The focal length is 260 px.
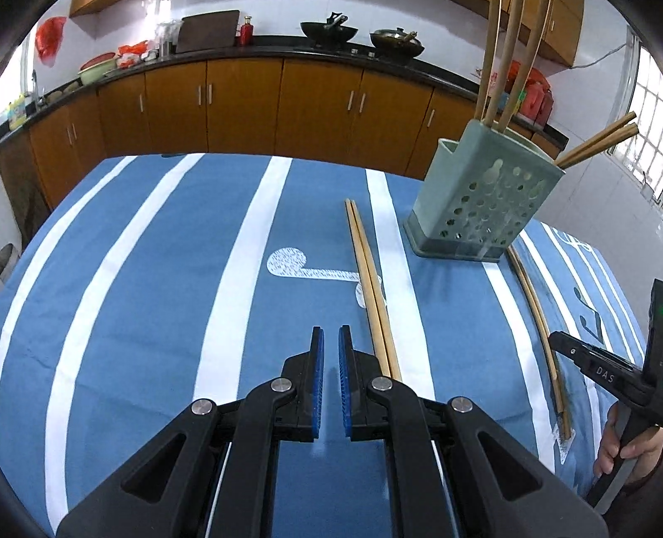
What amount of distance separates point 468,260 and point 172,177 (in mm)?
374

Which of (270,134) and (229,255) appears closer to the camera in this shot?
(229,255)

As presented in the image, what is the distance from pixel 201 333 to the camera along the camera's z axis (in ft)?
0.517

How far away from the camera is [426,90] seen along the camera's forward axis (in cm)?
102.4

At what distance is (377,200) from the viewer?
301 mm

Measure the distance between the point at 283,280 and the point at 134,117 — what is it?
1.551 metres

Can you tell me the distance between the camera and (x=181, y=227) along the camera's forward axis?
218mm

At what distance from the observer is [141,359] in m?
0.133

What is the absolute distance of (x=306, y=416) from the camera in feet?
0.209

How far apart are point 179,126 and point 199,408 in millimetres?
1504

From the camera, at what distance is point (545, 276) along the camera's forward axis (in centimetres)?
28.0

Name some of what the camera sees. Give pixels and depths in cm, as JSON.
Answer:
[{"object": "green perforated utensil holder", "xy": [485, 195], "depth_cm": 19.2}, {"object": "table", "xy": [136, 291], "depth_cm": 16.5}]

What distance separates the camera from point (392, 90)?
1.035 meters

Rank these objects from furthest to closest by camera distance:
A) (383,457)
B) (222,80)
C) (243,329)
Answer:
1. (222,80)
2. (243,329)
3. (383,457)

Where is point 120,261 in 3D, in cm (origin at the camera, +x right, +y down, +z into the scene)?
(-19.3, -0.7, 17.8)

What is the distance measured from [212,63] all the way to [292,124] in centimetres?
54.5

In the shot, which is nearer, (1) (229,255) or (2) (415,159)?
(1) (229,255)

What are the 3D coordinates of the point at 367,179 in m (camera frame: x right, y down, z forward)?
(0.048, -0.121, 0.331)
